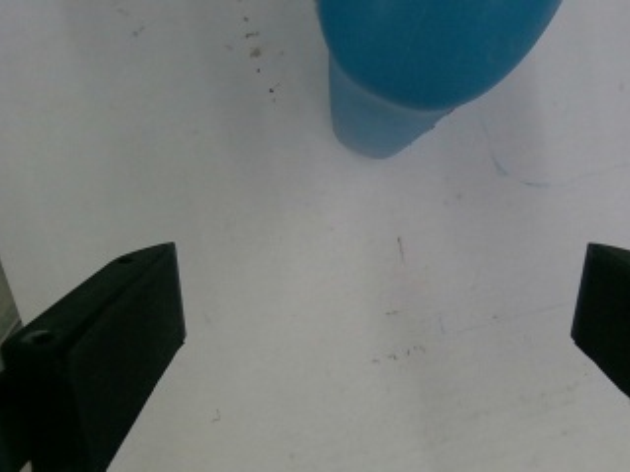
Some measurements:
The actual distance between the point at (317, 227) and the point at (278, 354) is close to 0.08 metres.
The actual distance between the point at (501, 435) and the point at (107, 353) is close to 0.27 metres.
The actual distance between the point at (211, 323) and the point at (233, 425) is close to 0.07 metres.
